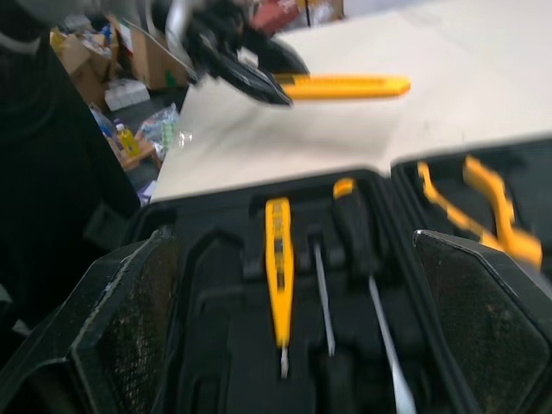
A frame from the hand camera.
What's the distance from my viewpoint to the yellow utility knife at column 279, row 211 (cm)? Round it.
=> 24 cm
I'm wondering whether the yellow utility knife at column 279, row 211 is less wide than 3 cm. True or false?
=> true
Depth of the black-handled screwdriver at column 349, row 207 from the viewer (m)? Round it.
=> 0.23 m
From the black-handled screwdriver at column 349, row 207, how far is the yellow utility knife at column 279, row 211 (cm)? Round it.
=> 5 cm
